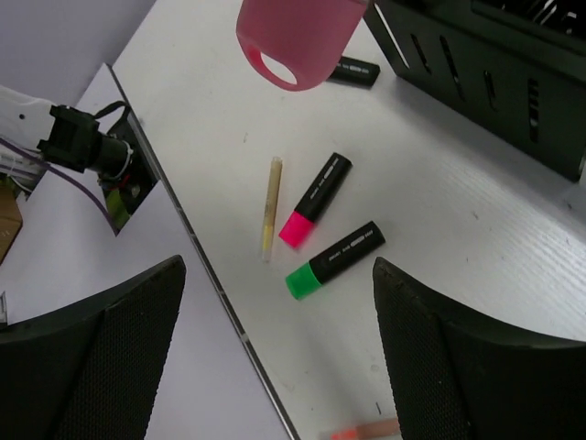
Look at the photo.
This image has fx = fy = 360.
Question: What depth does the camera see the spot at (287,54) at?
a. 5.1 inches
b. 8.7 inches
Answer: a.

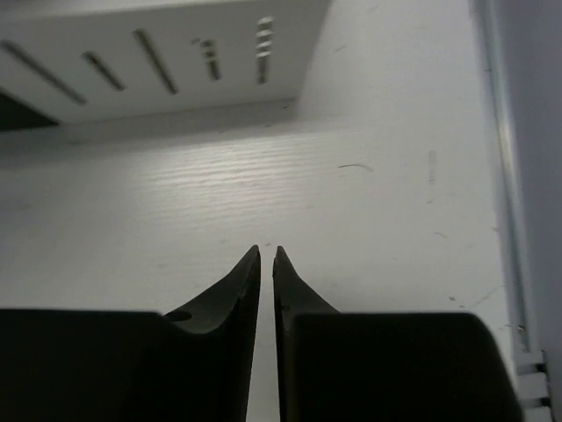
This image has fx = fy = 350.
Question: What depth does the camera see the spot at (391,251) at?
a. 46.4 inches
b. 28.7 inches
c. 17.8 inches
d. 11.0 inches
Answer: d.

